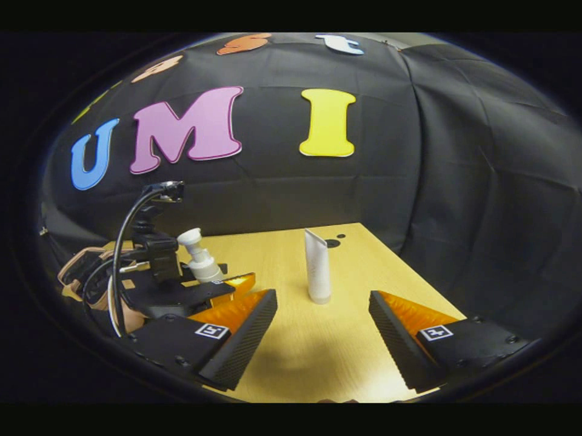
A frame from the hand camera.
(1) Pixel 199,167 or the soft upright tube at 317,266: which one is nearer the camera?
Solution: the soft upright tube at 317,266
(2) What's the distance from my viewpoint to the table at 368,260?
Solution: 36.3 centimetres
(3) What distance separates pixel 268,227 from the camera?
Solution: 58.8 centimetres
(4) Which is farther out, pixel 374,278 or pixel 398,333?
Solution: pixel 374,278
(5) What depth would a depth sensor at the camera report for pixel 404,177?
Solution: 53.2 centimetres
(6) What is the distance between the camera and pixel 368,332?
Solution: 18.5 centimetres
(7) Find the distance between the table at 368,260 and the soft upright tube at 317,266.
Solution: 18.8 centimetres
